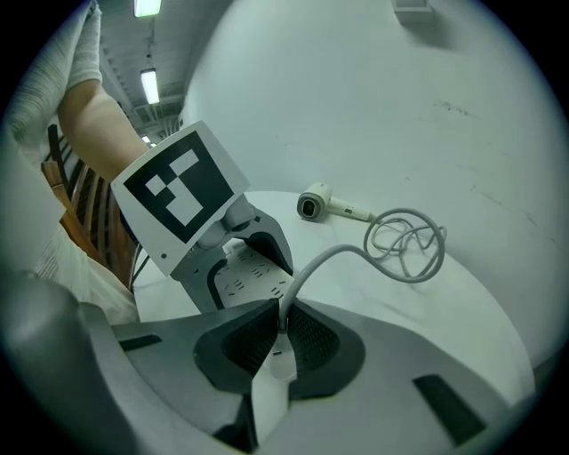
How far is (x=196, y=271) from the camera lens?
0.335 ft

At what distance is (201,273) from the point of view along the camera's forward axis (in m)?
0.10

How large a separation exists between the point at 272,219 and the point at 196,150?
111mm

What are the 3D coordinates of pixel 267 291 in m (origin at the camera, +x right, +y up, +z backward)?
(-0.022, -0.076, -0.155)

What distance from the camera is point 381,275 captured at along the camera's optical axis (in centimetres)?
18.9

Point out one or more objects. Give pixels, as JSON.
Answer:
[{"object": "grey cord", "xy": [405, 239]}]

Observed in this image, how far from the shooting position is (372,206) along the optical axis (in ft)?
1.10

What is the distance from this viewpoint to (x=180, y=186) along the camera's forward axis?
6.3cm

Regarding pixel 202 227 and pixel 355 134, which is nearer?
pixel 202 227

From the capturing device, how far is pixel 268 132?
0.51m

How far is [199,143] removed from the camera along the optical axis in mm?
65

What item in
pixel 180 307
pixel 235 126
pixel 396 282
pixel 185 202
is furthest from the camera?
pixel 235 126

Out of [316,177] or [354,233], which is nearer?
[354,233]

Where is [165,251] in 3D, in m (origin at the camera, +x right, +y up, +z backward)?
(-0.069, -0.013, -0.061)

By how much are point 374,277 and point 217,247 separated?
22.8 cm

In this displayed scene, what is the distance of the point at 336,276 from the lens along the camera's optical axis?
0.20 meters

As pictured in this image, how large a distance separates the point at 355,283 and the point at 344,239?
0.11m

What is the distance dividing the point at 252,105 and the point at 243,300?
0.78 metres
